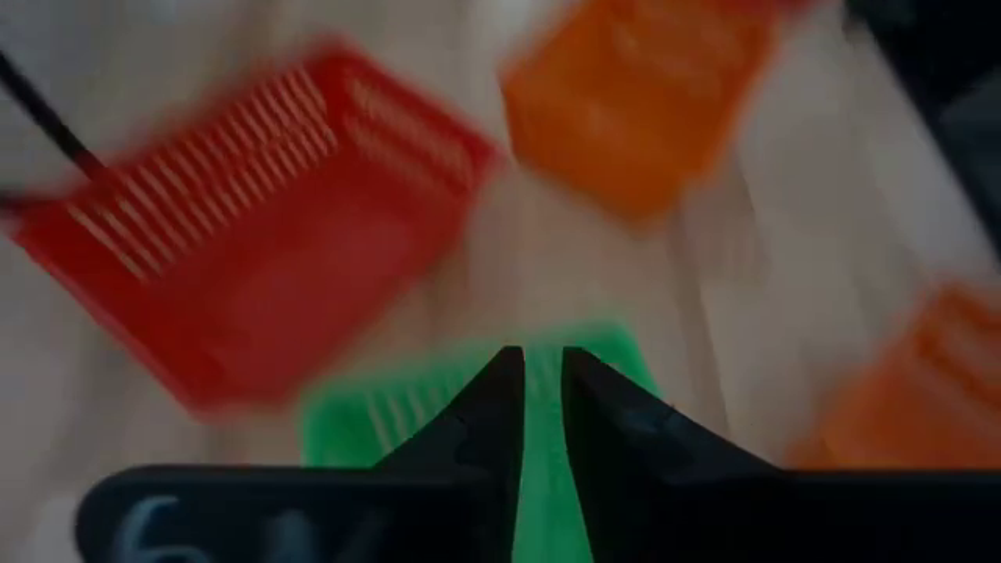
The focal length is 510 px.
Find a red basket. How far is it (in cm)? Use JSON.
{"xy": [235, 244], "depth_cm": 24.0}
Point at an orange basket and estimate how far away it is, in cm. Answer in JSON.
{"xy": [627, 93], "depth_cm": 32.9}
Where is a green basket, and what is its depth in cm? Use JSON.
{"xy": [369, 408], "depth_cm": 21.3}
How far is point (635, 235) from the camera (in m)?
0.275
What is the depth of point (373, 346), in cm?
22.6
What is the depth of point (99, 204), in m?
0.194
